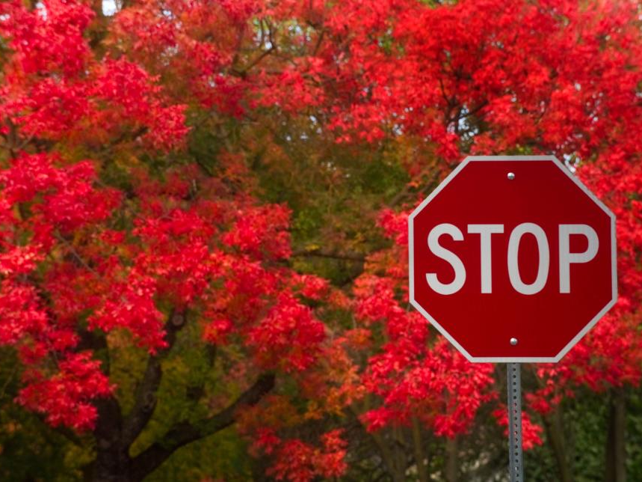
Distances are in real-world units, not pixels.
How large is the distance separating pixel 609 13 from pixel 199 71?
5340mm

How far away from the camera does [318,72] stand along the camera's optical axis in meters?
16.0

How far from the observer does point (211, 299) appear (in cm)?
1358

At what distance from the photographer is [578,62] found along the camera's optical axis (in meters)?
14.6

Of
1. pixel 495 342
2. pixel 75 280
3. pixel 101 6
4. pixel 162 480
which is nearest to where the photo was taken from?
pixel 495 342

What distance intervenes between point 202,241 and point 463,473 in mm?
17757

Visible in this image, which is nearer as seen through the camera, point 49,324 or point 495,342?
point 495,342

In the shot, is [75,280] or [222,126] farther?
[222,126]

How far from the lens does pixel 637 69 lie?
49.5 ft

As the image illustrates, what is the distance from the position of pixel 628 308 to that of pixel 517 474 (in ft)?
32.7

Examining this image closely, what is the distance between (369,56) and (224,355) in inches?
284

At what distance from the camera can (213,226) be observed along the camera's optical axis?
1365cm

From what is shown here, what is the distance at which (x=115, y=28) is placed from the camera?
546 inches

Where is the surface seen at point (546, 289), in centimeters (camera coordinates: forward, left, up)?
(473, -92, -20)

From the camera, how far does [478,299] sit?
4.74 m

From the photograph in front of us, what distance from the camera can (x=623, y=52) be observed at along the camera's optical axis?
1482cm

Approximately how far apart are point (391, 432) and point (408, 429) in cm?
48

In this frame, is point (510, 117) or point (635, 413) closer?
point (510, 117)

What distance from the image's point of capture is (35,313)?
12142mm

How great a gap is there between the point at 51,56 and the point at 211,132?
11.6ft

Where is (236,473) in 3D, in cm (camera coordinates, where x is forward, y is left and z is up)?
(2571, 188, -516)

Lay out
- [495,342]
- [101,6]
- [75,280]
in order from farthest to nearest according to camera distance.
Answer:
1. [101,6]
2. [75,280]
3. [495,342]

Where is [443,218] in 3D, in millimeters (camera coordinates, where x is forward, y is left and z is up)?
(4832, -512, 92)
